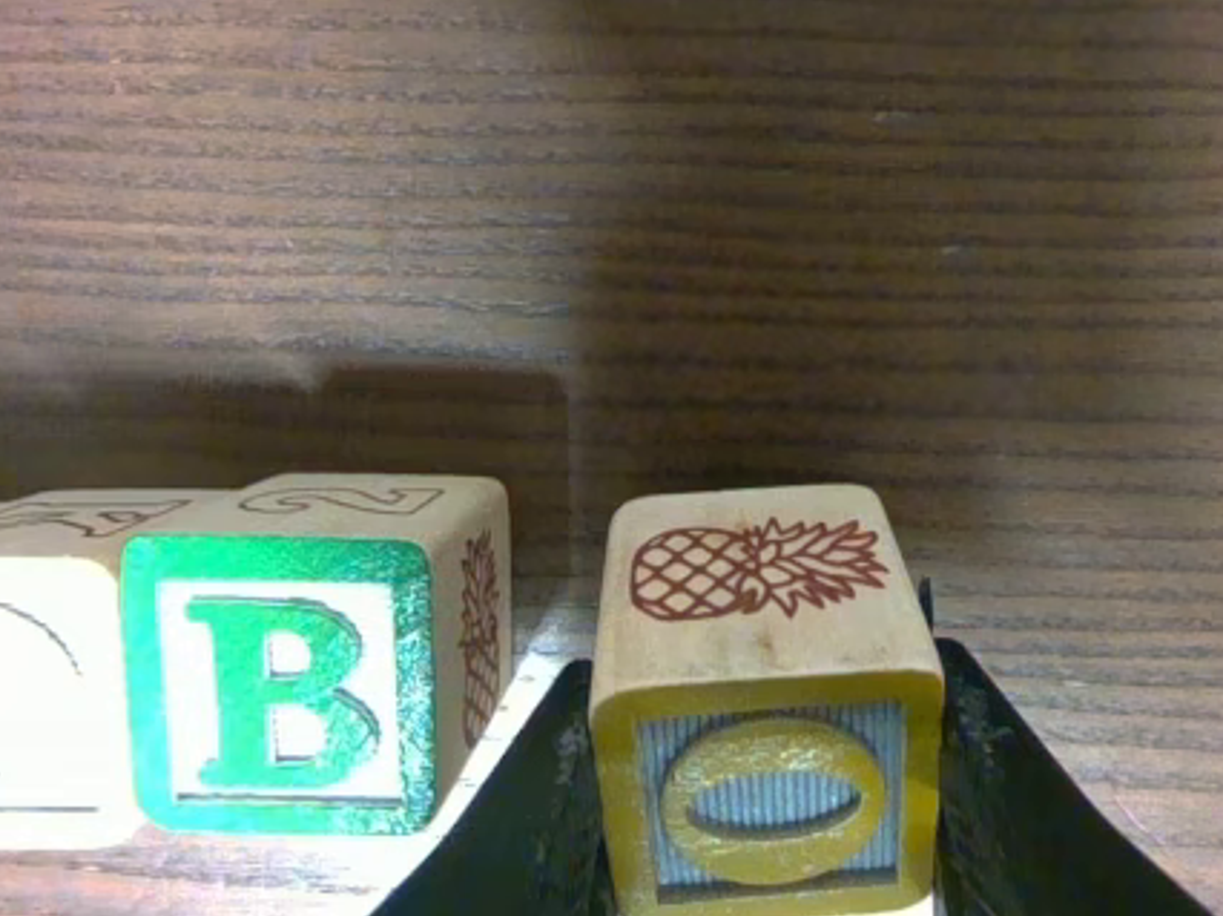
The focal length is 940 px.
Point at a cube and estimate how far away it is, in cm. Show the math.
Pixel: (767, 673)
Edges: (592, 708), (939, 697)
Size in pixels = sqrt((939 - 592)^2 + (708 - 697)^2) = 347 px
Actual size ≈ 2.9 cm
Depth = focal length * actual size / size in pixels = 940 * 2.9 / 347 = 7.9 cm
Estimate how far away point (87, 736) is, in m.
0.090
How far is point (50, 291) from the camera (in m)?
0.115
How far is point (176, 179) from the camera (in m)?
0.113
